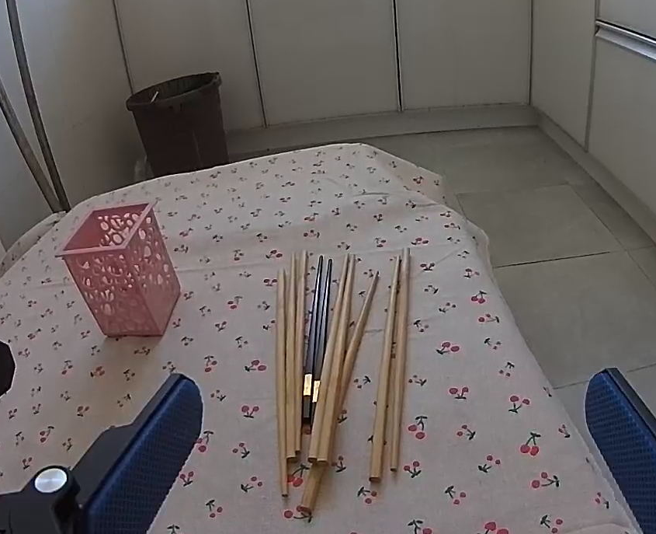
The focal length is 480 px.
Work out how far the spot at [131, 187] is from the camera's viewpoint. No need to be exact.
0.71 metres
If I'm looking through this camera, how far away is the spot at [226, 50]? No need to be exact.
1.25 metres
Which is the more distant of the spot at [278, 109] and the spot at [201, 179]?
The spot at [278, 109]
Could you check if the spot at [501, 251] is closer to the camera than 2 metres?
Yes
How far is the spot at [131, 187] located from the spot at [278, 109]? No need to be exact.
0.75 metres
Do you think the spot at [29, 472] or the spot at [386, 6] is closer to the camera?
The spot at [29, 472]
